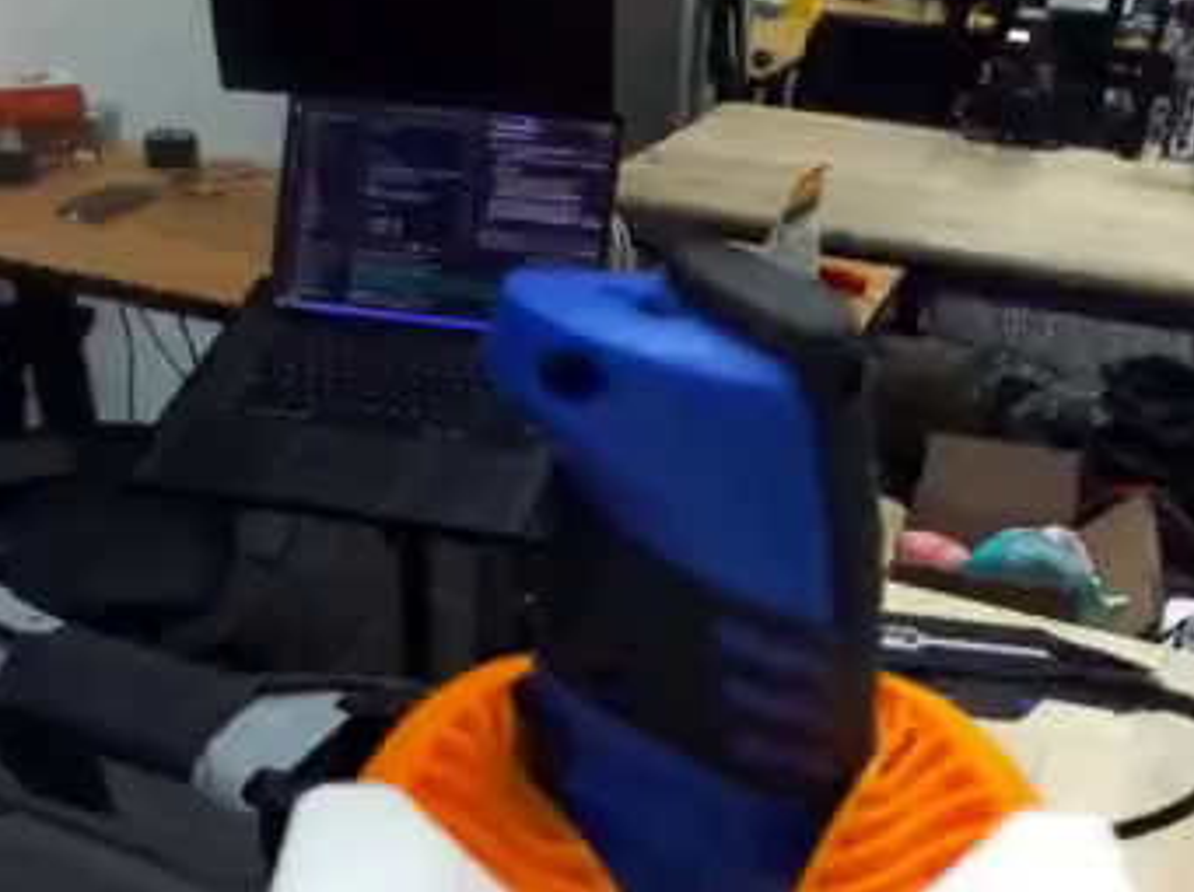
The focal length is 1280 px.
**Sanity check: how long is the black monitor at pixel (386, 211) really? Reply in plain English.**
My estimate is 0.295 m.

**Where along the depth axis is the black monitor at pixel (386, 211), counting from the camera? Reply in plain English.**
Estimated at 1.139 m.

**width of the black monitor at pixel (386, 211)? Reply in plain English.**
The black monitor at pixel (386, 211): about 0.186 m.

